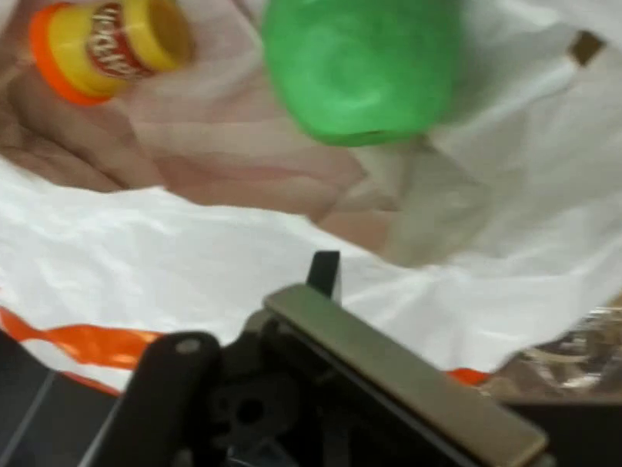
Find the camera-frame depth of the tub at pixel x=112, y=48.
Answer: 25.5 cm
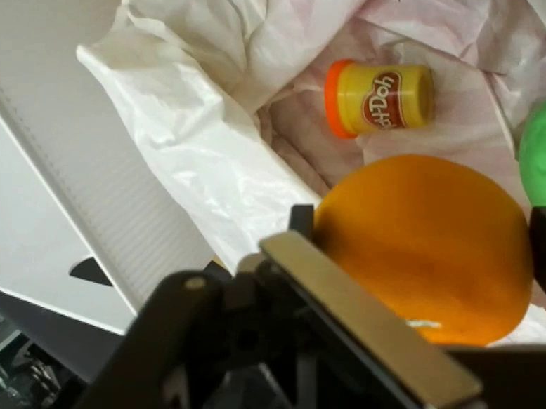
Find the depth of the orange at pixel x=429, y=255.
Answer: 13.3 cm
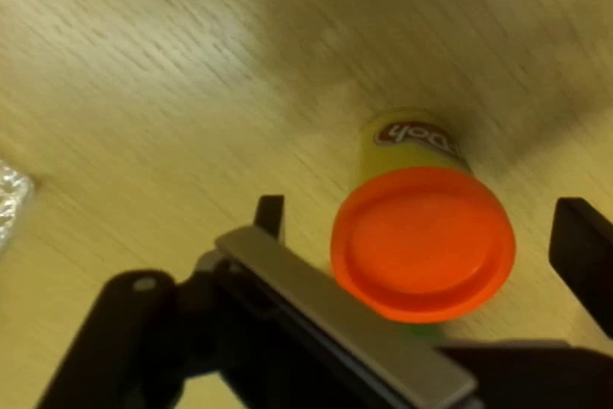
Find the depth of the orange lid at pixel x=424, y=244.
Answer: 15.3 cm
